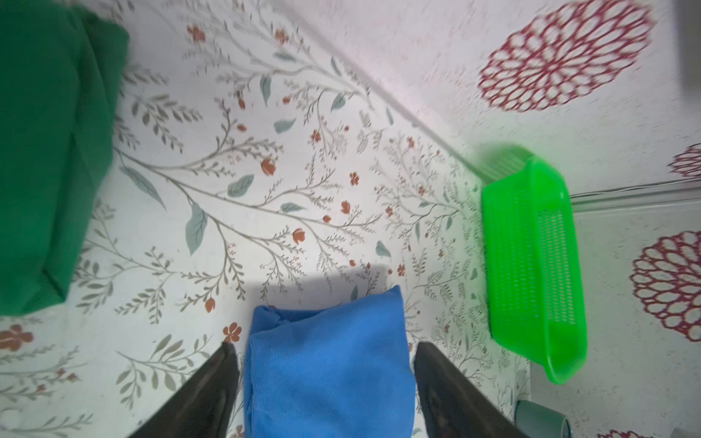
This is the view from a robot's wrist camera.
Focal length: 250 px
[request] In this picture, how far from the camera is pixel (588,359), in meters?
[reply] Around 0.548 m
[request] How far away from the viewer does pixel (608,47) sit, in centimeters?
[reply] Around 30.4 cm
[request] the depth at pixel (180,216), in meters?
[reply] Around 0.203 m
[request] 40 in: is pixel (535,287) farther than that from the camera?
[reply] Nope
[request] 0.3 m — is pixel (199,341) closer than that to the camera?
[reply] Yep
